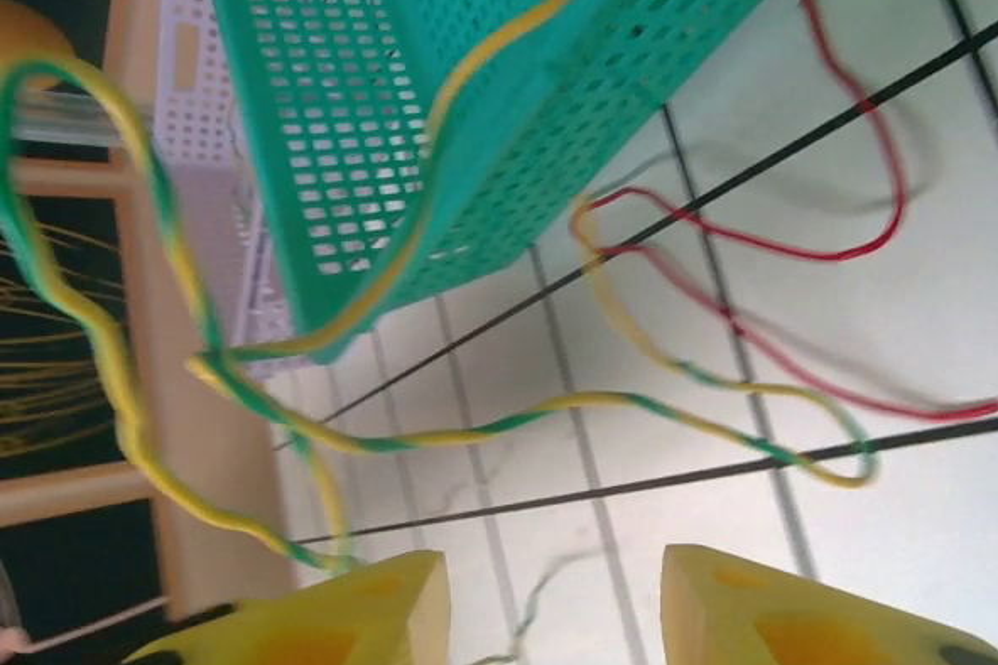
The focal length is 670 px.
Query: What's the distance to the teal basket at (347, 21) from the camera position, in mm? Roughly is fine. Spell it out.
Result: three hundred ninety millimetres
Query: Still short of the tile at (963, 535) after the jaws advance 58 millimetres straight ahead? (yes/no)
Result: yes
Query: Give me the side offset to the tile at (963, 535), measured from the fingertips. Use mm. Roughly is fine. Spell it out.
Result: one hundred twenty millimetres right
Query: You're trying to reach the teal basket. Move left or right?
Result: left
